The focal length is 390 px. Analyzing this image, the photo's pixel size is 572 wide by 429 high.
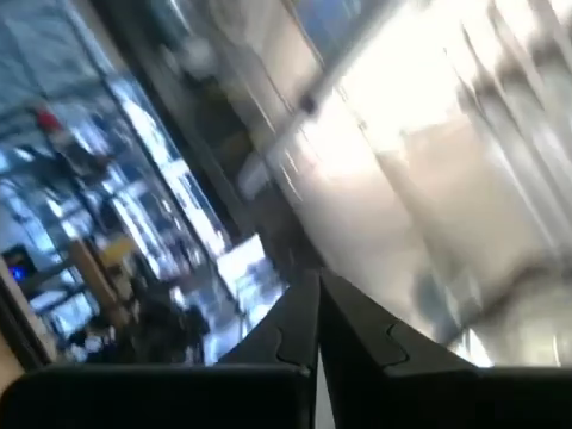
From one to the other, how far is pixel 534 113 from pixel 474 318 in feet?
5.42

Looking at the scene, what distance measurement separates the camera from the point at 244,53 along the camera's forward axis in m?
3.70

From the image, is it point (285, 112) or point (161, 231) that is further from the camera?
point (161, 231)

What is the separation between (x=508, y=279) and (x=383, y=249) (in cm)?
109.5

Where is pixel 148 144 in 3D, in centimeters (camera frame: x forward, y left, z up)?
(391.1, 139.3, 70.5)

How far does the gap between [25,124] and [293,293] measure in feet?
14.74

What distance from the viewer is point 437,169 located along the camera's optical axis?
2734 millimetres

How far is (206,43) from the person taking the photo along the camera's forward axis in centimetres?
407.4

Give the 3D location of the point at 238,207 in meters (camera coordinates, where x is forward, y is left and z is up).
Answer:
(4.025, 0.489, 0.067)

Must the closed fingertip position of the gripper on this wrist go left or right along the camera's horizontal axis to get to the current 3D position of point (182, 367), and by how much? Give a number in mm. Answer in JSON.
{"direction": "left", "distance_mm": 20}

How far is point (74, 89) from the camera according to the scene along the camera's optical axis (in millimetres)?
3849

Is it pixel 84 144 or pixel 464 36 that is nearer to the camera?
pixel 464 36

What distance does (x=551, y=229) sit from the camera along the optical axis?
7.400 ft

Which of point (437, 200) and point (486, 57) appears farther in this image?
point (437, 200)

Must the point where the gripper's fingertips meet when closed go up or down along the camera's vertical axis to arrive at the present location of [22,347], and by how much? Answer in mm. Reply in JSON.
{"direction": "down", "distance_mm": 203}

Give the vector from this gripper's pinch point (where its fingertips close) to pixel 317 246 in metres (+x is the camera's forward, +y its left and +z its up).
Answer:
(4.077, -0.330, -0.322)

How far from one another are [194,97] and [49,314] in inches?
98.22

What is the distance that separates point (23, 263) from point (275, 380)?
2750mm

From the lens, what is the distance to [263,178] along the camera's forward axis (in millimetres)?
4161

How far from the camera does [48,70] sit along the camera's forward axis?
3814 millimetres

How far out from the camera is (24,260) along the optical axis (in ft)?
7.59

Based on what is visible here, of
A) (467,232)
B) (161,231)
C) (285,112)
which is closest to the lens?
(467,232)

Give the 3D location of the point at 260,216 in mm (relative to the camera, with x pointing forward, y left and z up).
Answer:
(4071, 270, -20)

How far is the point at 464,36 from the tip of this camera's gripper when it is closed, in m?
2.49

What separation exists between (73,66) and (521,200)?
13.570 feet

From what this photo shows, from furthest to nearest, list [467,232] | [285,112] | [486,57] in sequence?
[285,112] > [467,232] > [486,57]

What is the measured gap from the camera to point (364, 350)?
6.4 cm
